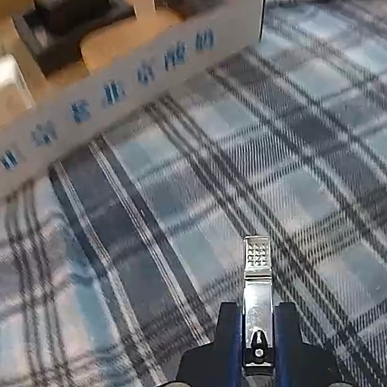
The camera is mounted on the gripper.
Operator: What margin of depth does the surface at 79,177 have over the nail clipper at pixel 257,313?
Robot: 7.3 cm
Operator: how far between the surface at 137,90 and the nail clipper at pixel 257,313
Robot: 12.8 cm
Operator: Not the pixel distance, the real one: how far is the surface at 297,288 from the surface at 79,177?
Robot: 11.3 cm
